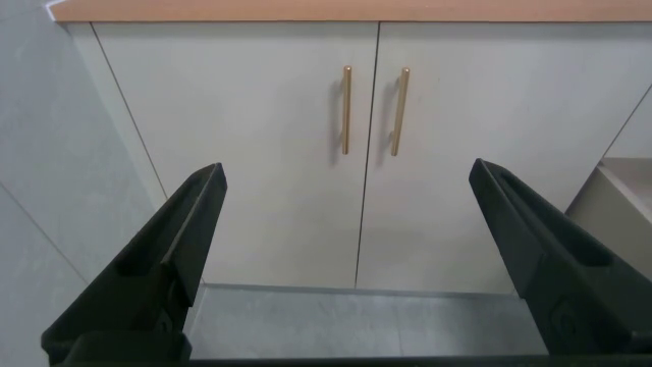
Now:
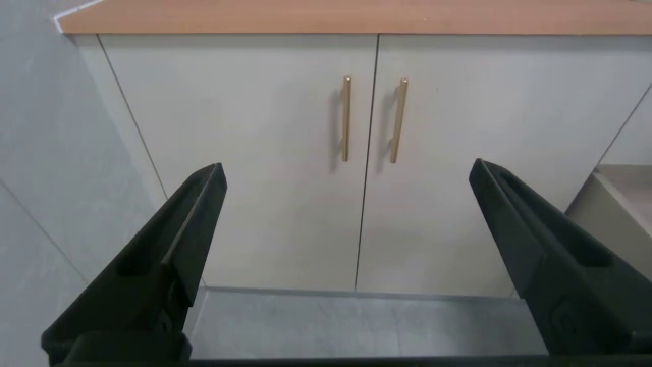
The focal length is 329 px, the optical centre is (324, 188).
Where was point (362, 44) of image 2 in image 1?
[363, 33]
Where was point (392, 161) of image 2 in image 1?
[393, 154]
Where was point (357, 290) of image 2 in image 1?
[357, 287]
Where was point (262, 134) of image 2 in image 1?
[260, 127]
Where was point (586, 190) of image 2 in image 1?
[589, 185]
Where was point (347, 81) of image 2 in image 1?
[348, 71]
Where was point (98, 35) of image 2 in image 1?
[92, 23]
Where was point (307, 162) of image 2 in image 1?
[306, 156]
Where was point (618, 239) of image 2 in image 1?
[624, 233]
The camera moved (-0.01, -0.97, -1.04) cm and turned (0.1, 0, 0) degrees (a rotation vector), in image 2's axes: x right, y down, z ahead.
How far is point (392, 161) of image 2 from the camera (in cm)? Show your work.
In image 1: (393, 154)
Lens distortion: small
Without the rotation = (393, 154) rotated by (-0.1, 0, 0) degrees = (393, 155)
Disparity in y = 155 − 161 = -6 px, too small to triangulate
Estimated depth ≈ 55.3 cm
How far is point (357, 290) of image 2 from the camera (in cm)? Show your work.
In image 1: (357, 287)
Lens distortion: small
Without the rotation = (357, 287) rotated by (-0.1, 0, 0) degrees = (357, 288)
Disparity in y = 288 − 290 = -2 px, too small to triangulate
Estimated depth ≈ 87.5 cm
